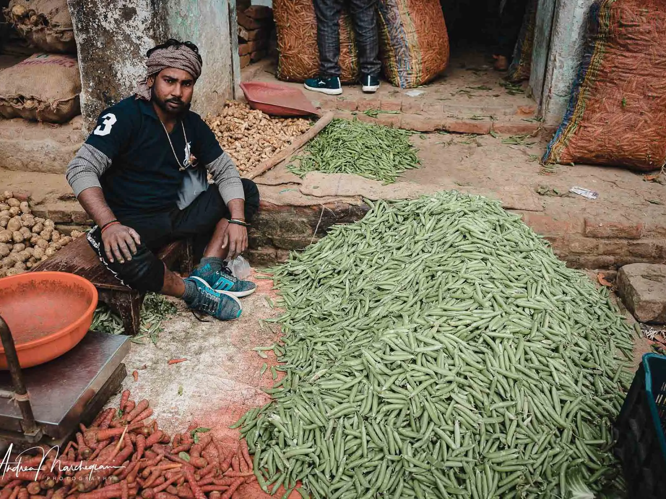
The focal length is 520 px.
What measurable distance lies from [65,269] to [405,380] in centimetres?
195

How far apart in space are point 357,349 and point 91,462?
4.16 ft

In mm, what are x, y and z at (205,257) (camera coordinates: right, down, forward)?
(-814, 53, 3297)

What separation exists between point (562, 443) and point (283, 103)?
374cm

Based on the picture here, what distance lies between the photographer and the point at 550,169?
165 inches

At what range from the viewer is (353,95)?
5503 millimetres

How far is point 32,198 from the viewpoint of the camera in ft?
12.8

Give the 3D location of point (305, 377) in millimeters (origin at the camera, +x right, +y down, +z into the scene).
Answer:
(-139, 640, 2573)

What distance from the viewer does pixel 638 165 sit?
13.4 ft

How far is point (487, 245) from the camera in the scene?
9.78 ft

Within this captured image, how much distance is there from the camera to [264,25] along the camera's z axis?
647cm

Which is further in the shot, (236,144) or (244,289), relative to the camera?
(236,144)

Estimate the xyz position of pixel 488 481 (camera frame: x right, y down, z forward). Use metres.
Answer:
(0.61, 0.91, 2.03)

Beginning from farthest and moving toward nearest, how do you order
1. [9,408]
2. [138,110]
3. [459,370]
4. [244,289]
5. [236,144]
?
1. [236,144]
2. [244,289]
3. [138,110]
4. [459,370]
5. [9,408]

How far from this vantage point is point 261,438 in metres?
2.31

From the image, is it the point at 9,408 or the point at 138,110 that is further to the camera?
the point at 138,110

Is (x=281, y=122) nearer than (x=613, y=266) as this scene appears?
No

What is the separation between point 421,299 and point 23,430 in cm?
187

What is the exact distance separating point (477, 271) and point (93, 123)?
10.1 ft

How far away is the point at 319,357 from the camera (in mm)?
2689

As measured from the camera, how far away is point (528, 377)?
7.72 ft

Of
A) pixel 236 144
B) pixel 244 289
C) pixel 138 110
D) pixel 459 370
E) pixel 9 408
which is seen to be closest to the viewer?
pixel 9 408

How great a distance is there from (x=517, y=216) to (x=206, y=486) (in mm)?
2439
